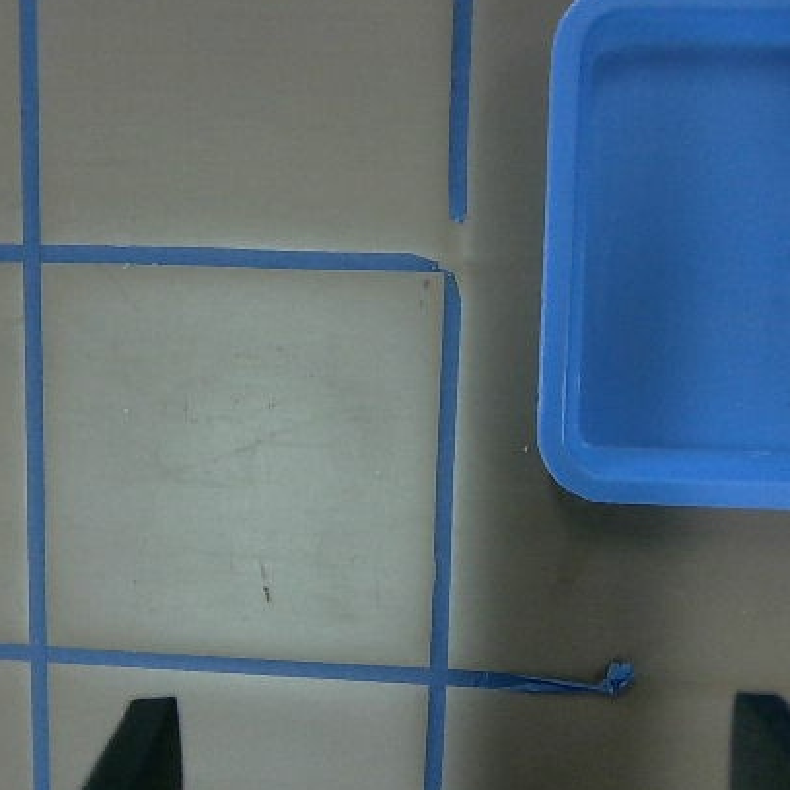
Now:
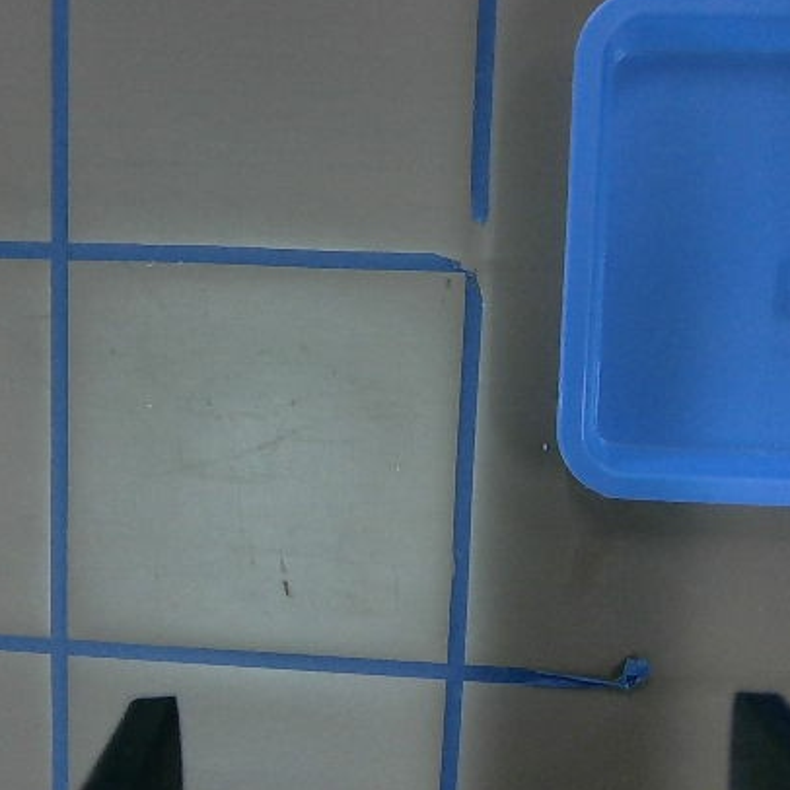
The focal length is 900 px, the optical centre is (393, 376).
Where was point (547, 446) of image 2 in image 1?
[529, 448]
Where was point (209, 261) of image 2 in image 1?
[184, 263]
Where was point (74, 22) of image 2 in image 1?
[43, 19]
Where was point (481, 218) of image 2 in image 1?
[460, 218]
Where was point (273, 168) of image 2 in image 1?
[248, 167]
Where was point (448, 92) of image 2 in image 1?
[425, 88]
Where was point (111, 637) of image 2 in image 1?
[91, 644]
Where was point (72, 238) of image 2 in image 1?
[45, 240]
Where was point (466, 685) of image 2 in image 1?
[449, 690]
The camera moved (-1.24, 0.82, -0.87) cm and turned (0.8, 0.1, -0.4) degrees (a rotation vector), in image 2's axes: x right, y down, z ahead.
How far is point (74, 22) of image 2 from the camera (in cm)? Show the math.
Same point in image 1: (43, 19)
Lens distortion: small
Without the rotation = (43, 19) rotated by (-0.8, -0.1, 0.4) degrees = (46, 31)
Shift in x = 46 - 74 = -28 px
Pixels from centre = 46 - 393 = -347 px
Depth = (focal length * move right - pixels from centre * move ahead) / shift = (900 * (-1.24) - (-347) * (-0.87)) / (-28) = (-1116 - 301.89) / (-28) = -1417.89 / (-28) = 50.6 cm
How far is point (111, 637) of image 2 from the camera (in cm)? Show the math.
Same point in image 1: (91, 644)
Lens distortion: small
Without the rotation = (91, 644) rotated by (-0.8, -0.1, 0.4) degrees = (86, 656)
Shift in x = 86 - 111 = -25 px
Pixels from centre = 86 - 393 = -307 px
Depth = (focal length * move right - pixels from centre * move ahead) / shift = (900 * (-1.24) - (-307) * (-0.87)) / (-25) = (-1116 - 267.09) / (-25) = -1383.09 / (-25) = 55.3 cm
